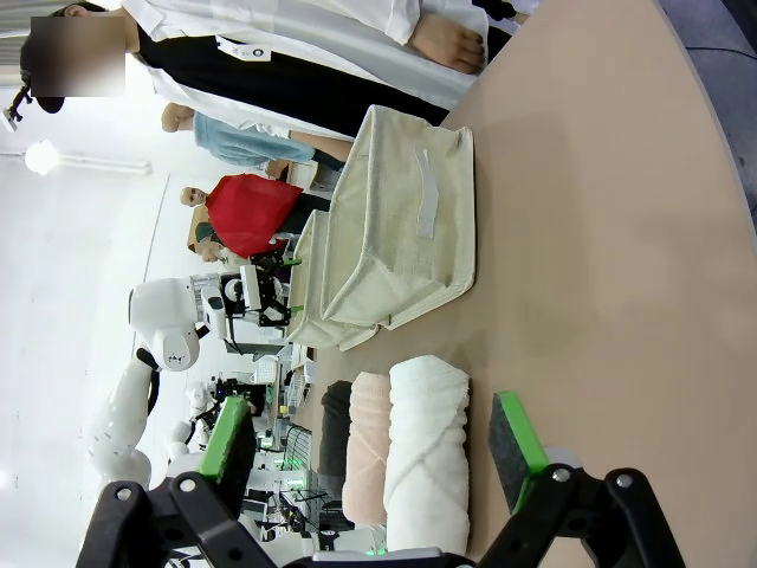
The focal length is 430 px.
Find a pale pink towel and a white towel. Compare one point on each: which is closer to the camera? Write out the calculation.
Pale pink towel: at (361, 494), depth ≈ 54.8 cm
White towel: at (427, 464), depth ≈ 38.7 cm
Comparison: 38.7 < 54.8
Closer to the camera: white towel
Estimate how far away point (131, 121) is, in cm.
366.3
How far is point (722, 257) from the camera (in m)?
0.194
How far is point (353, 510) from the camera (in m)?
0.546
